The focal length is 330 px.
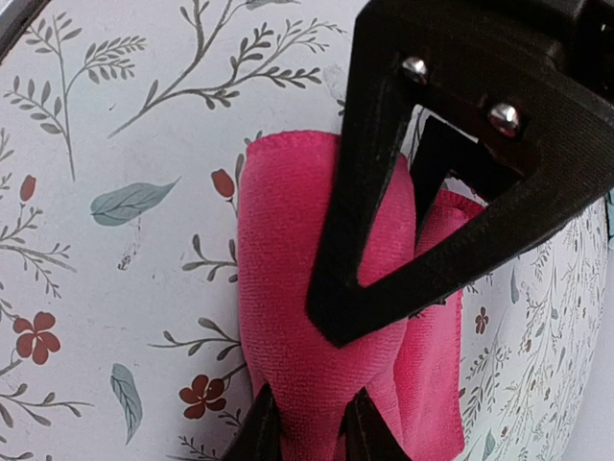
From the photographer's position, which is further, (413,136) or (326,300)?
(413,136)

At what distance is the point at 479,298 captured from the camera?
18.2 centimetres

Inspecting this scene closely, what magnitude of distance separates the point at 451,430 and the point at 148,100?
214mm

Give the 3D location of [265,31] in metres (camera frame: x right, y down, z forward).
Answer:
(-0.019, -0.085, 0.123)

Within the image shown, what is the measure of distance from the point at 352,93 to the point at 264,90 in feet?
0.206

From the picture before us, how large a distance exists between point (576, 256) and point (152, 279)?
0.412 metres

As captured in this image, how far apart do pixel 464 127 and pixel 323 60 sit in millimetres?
96

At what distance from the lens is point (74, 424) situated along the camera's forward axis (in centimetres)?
8.0

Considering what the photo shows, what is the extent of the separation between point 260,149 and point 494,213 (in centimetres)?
6.4

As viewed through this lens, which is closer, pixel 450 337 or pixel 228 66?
pixel 228 66

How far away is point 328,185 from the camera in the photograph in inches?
3.20

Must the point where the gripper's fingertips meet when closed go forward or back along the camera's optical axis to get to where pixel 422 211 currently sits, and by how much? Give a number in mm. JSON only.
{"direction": "forward", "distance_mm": 28}

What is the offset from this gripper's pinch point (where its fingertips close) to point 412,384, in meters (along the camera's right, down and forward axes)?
(0.044, 0.016, 0.033)

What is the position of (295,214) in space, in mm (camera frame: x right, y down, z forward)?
(-3, -3, 83)

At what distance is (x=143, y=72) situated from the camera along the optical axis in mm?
99

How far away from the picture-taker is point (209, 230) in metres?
0.110

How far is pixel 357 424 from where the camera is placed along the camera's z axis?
0.069 m

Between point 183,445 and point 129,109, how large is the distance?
0.123 metres

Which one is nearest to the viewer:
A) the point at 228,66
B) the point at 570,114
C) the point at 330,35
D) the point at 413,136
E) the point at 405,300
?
the point at 570,114

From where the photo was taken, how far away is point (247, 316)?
0.089m

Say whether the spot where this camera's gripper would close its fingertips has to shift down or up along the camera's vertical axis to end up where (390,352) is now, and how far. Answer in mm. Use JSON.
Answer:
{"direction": "up", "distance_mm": 19}

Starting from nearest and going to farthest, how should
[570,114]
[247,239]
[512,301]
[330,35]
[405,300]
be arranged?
[570,114] < [405,300] < [247,239] < [330,35] < [512,301]

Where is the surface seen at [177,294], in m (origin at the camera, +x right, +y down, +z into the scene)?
(-0.044, 0.022, 0.103)

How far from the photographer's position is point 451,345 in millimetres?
152

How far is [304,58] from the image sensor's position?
0.131 m

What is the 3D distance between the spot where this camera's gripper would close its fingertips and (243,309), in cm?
3.5

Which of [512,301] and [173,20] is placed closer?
[173,20]
